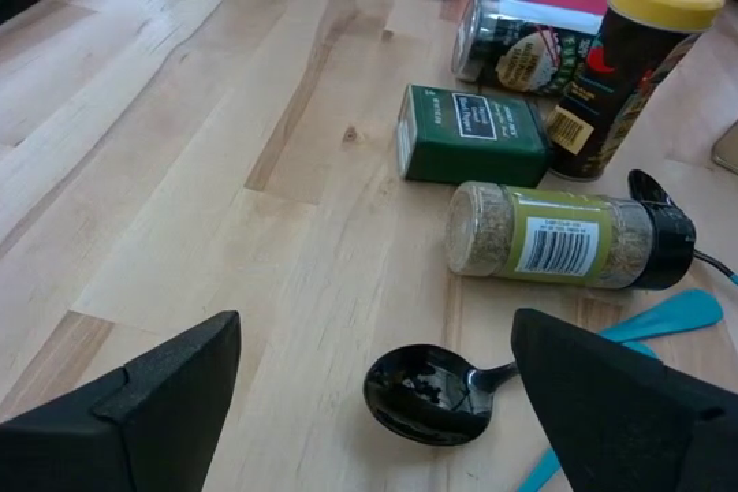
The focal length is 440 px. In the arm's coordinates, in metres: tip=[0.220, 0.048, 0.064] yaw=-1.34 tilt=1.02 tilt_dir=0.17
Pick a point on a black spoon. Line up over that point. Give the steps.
Black spoon: at (427, 394)
Spot straight below the gripper: (345, 427)
Offset right in the picture ≈ 0.027 m
Offset up in the picture ≈ 0.005 m
Picture right, in the arm's axes = (cos(yaw), sin(yaw)) = (cos(-1.34), sin(-1.34)) = (0.229, -0.973)
Picture up, in the arm's axes = (-sin(yaw), cos(yaw)) = (0.973, 0.229)
Move = offset right × picture right + offset up × picture up = 0.027 × (0.229, -0.973) + 0.005 × (0.973, 0.229) = (0.011, -0.025) m
Target = tip + move = (0.220, 0.048) + (0.011, -0.025) = (0.231, 0.023) m
Distance to move = √(0.011² + (-0.025)²) = 0.027 m
Lined up before moving (within 0.02 m)? 0.027 ≥ 0.02, so no
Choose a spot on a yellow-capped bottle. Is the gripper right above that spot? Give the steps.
Yellow-capped bottle: at (618, 84)
Spot straight below the gripper: (345, 427)
Offset right in the picture ≈ 0.142 m
Offset up in the picture ≈ 0.161 m
Picture right, in the arm's axes = (cos(yaw), sin(yaw)) = (cos(-1.34), sin(-1.34)) = (0.229, -0.973)
Picture up, in the arm's axes = (-sin(yaw), cos(yaw)) = (0.973, 0.229)
Move = offset right × picture right + offset up × picture up = 0.142 × (0.229, -0.973) + 0.161 × (0.973, 0.229) = (0.189, -0.101) m
Target = tip + move = (0.220, 0.048) + (0.189, -0.101) = (0.409, -0.053) m
Distance to move = √(0.189² + (-0.101)²) = 0.214 m
Lined up (within 0.02 m)? 0.214 ≥ 0.02, so no
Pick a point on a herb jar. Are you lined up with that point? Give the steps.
Herb jar: at (567, 235)
Spot straight below the gripper: (345, 427)
Offset right in the picture ≈ 0.096 m
Offset up in the picture ≈ 0.073 m
Picture right, in the arm's axes = (cos(yaw), sin(yaw)) = (cos(-1.34), sin(-1.34)) = (0.229, -0.973)
Picture up, in the arm's axes = (-sin(yaw), cos(yaw)) = (0.973, 0.229)
Move = offset right × picture right + offset up × picture up = 0.096 × (0.229, -0.973) + 0.073 × (0.973, 0.229) = (0.093, -0.077) m
Target = tip + move = (0.220, 0.048) + (0.093, -0.077) = (0.313, -0.029) m
Distance to move = √(0.093² + (-0.077)²) = 0.121 m
Lined up (within 0.02 m)? 0.121 ≥ 0.02, so no
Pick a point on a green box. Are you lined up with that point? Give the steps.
Green box: at (470, 133)
Spot straight below the gripper: (345, 427)
Offset right in the picture ≈ 0.068 m
Offset up in the picture ≈ 0.151 m
Picture right, in the arm's axes = (cos(yaw), sin(yaw)) = (cos(-1.34), sin(-1.34)) = (0.229, -0.973)
Picture up, in the arm's axes = (-sin(yaw), cos(yaw)) = (0.973, 0.229)
Move = offset right × picture right + offset up × picture up = 0.068 × (0.229, -0.973) + 0.151 × (0.973, 0.229) = (0.162, -0.032) m
Target = tip + move = (0.220, 0.048) + (0.162, -0.032) = (0.382, 0.016) m
Distance to move = √(0.162² + (-0.032)²) = 0.165 m
Lined up (within 0.02 m)? 0.165 ≥ 0.02, so no
